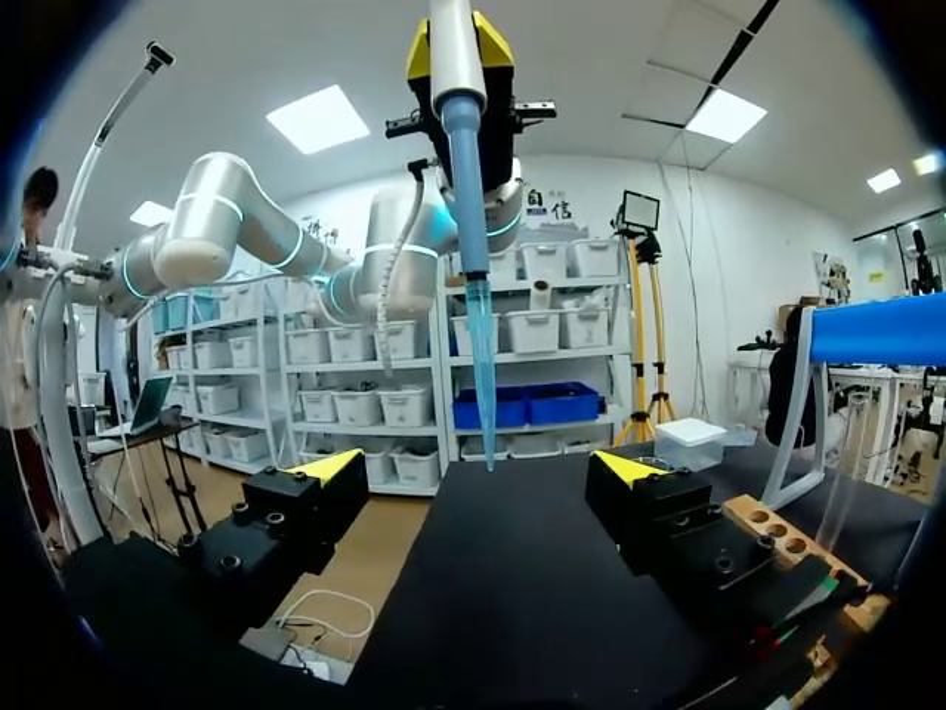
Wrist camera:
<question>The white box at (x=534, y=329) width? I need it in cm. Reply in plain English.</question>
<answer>From the image, the width of the white box at (x=534, y=329) is estimated at 26.6 cm.</answer>
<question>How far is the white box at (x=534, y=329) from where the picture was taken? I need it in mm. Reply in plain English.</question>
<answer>In this image, the depth of the white box at (x=534, y=329) is roughly 1705 mm.</answer>
